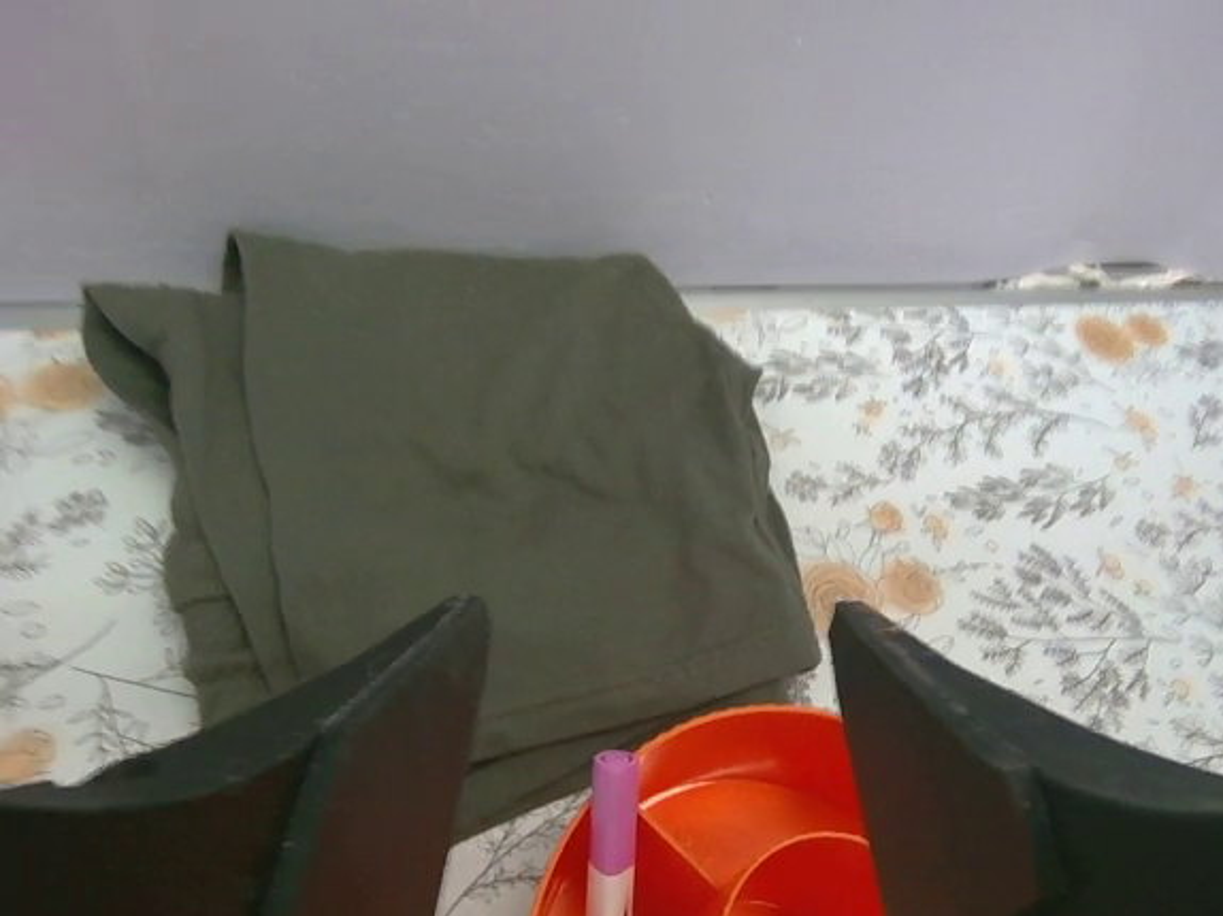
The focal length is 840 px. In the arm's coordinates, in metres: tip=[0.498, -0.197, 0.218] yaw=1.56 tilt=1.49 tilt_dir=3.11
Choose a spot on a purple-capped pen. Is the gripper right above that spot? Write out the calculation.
Purple-capped pen: at (612, 810)
Where the gripper would land: (539, 860)
Offset right in the picture ≈ 0.009 m
Offset up in the picture ≈ -0.007 m (as if seen from straight overhead; perspective puts the point's pixel above the landing spot)
Picture right, in the arm's axes = (cos(yaw), sin(yaw)) = (cos(1.56), sin(1.56)) = (0.011, 1.000)
Picture up, in the arm's axes = (-sin(yaw), cos(yaw)) = (-1.000, 0.011)
Move = offset right × picture right + offset up × picture up = 0.009 × (0.011, 1.000) + (-0.007) × (-1.000, 0.011) = (0.007, 0.009) m
New position = tip + move = (0.498, -0.197) + (0.007, 0.009) = (0.505, -0.188) m
Distance to move = √(0.007² + 0.009²) = 0.011 m
Lined up (within 0.02 m)? 0.011 < 0.02, so yes
